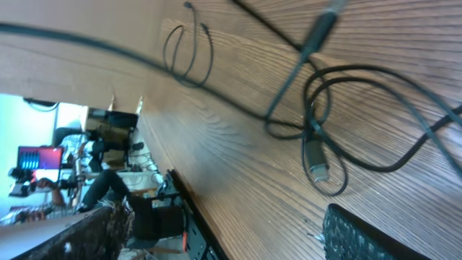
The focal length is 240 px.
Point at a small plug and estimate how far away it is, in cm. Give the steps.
Pixel: (315, 155)
Edges: (310, 139), (322, 181)
Apparent size = √((322 - 310)² + (181 - 139)²) = 44 px
Actual size ≈ 5.5 cm
Distance from the camera = focal length · actual size / apparent size = 240 · 5.5 / 44 = 30.0 cm
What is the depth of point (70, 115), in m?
3.358
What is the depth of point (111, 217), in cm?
7.8
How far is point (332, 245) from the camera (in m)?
0.087
